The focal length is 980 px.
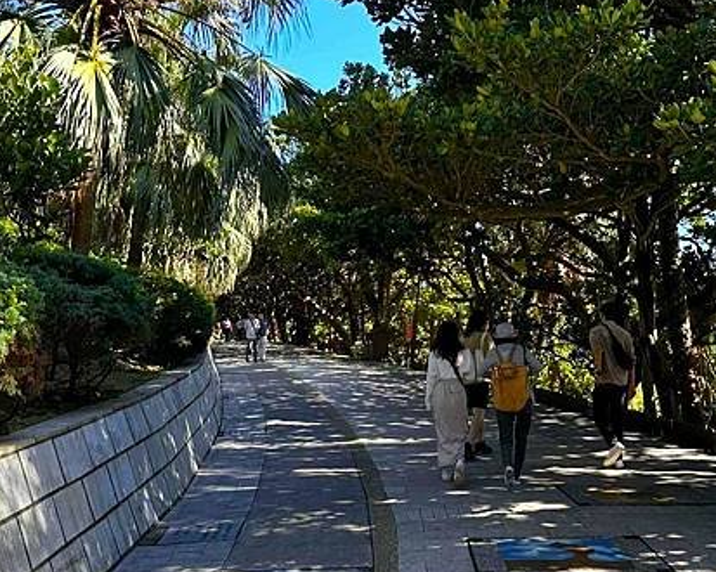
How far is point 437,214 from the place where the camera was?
8045 millimetres

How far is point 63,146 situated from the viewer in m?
9.68

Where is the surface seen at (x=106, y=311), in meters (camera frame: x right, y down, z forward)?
(-1.94, 0.19, 7.75)

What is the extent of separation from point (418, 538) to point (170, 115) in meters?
6.76

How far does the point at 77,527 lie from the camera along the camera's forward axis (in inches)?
229

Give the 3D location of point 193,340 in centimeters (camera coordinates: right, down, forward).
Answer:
(-240, 79, 1452)

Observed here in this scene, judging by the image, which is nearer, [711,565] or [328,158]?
[711,565]

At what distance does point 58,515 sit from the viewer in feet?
18.2

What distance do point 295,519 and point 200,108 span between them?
5.59 meters

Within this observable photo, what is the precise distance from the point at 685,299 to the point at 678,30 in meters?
6.03

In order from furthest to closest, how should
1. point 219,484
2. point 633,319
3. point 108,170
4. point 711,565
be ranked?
point 633,319
point 108,170
point 219,484
point 711,565

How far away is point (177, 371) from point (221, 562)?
4.92m

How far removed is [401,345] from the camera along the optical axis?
102ft

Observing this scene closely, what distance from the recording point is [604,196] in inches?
297

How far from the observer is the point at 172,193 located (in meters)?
13.2

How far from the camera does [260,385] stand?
2034 cm

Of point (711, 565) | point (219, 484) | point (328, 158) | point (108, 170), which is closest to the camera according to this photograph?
point (711, 565)

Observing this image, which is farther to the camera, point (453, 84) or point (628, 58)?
point (453, 84)

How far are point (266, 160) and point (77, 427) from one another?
580 cm

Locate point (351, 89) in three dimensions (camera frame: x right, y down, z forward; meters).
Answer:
(-0.06, -1.68, 8.35)

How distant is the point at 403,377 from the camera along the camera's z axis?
21932mm

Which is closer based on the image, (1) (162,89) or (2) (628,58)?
(2) (628,58)

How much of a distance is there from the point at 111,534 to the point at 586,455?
5.29 meters
